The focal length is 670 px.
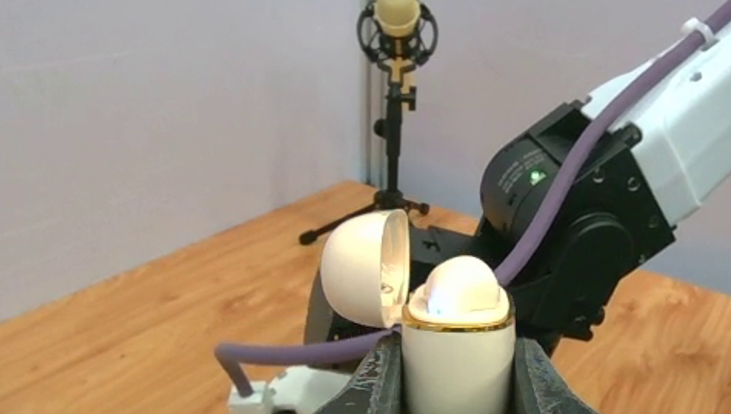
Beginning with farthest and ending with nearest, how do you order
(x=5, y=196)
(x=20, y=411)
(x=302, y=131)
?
(x=302, y=131) > (x=5, y=196) > (x=20, y=411)

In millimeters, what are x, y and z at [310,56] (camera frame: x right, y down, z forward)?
(-71, -203, 954)

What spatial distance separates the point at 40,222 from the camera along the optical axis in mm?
718

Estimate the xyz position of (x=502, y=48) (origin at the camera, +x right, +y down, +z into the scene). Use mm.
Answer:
(187, -213, 905)

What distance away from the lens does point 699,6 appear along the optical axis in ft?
2.40

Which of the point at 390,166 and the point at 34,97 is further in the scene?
the point at 390,166

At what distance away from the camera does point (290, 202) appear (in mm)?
988

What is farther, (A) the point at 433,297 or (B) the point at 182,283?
(B) the point at 182,283

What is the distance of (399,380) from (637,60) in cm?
77.8

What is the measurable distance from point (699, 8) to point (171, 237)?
675 mm

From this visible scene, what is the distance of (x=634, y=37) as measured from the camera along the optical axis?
786mm

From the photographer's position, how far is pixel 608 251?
10.41 inches

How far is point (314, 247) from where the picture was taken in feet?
2.81

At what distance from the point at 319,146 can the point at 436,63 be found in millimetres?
209

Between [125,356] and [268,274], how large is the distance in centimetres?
19.4

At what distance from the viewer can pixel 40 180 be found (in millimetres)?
709

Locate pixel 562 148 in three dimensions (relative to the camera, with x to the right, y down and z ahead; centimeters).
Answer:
(8.8, -2.6, 29.1)

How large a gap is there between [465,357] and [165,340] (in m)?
0.60

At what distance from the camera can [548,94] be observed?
34.60 inches

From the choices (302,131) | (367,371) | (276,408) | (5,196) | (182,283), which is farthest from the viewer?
(302,131)

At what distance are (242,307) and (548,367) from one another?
63.2cm

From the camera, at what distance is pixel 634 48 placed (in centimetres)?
79.0

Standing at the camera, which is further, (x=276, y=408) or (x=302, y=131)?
(x=302, y=131)
